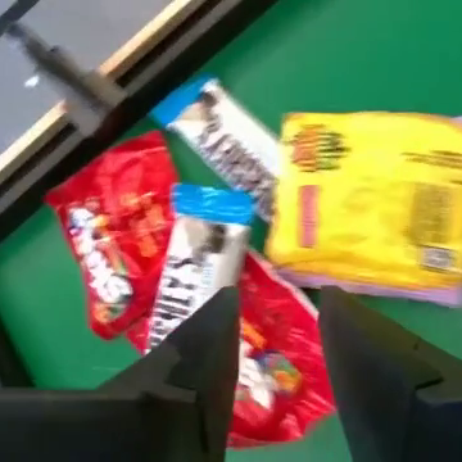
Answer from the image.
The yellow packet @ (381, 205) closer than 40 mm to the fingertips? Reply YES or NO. NO.
